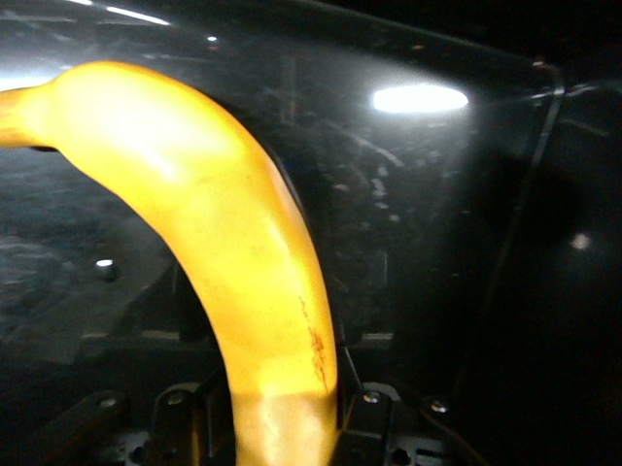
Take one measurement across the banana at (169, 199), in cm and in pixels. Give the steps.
Actual size ≈ 12.2 cm
Endpoints: (73, 69), (335, 422)
Apparent size = √((335 - 73)² + (422 - 69)²) = 440 px
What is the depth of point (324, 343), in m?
0.105
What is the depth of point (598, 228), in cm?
11.4
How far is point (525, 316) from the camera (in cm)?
13.2
